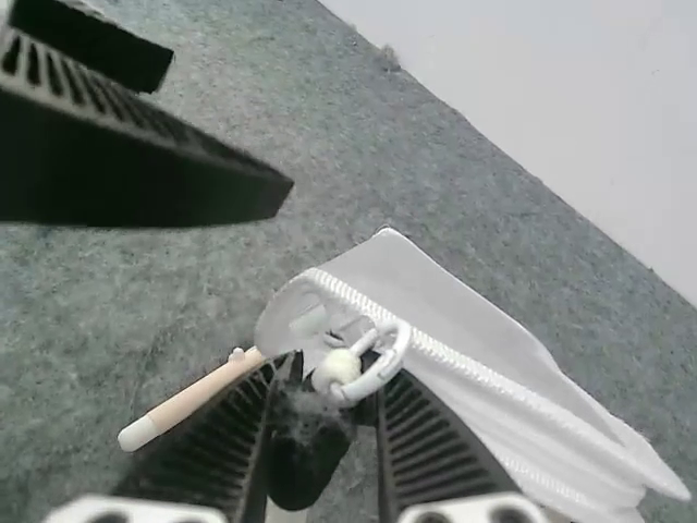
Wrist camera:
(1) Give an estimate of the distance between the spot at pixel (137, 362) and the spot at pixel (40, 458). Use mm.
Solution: 57 mm.
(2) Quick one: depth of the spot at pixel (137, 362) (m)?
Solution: 0.249 m.
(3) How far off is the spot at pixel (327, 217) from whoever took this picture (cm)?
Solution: 36.3 cm.
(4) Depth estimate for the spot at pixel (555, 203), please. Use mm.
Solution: 477 mm.
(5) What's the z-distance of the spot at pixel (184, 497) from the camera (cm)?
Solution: 7.8 cm.
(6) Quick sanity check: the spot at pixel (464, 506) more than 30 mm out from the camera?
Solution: Yes.
